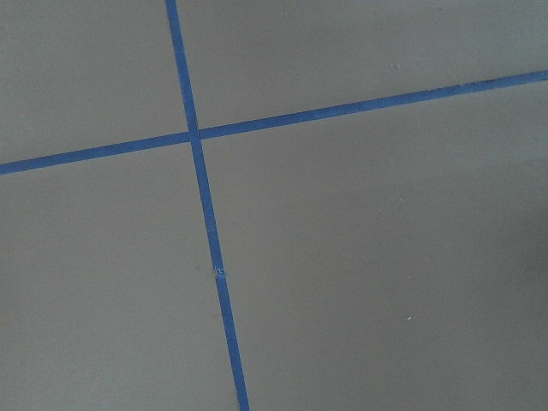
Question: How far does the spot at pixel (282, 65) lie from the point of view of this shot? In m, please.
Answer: approximately 0.388 meters

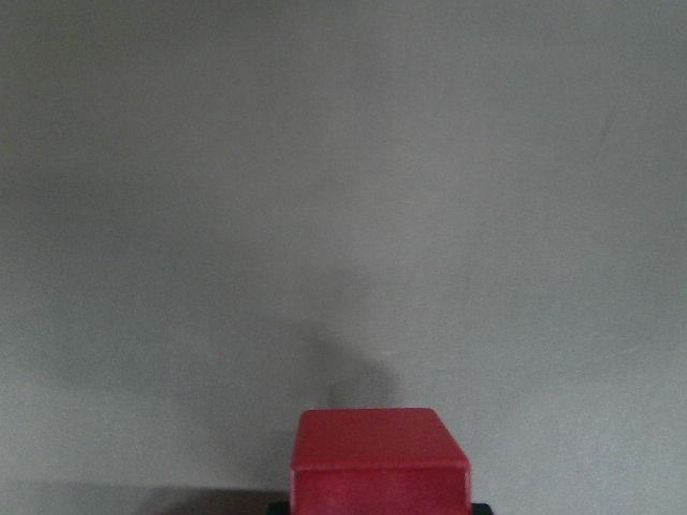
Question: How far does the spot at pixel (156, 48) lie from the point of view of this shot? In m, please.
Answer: approximately 0.189 meters

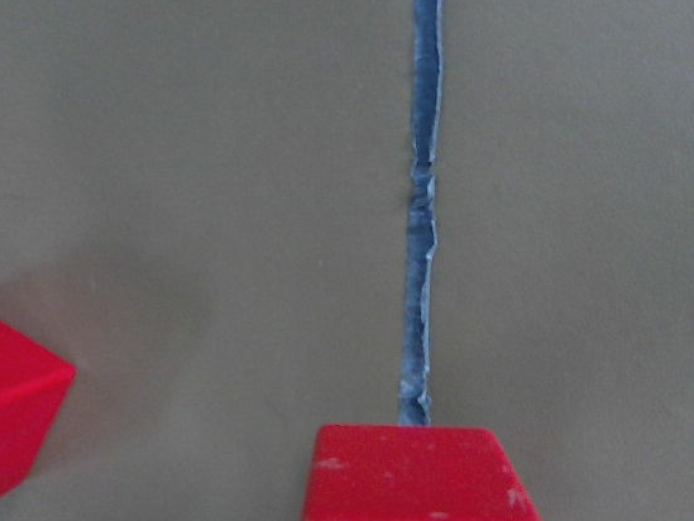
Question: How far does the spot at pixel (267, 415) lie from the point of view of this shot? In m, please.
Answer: approximately 0.192 meters

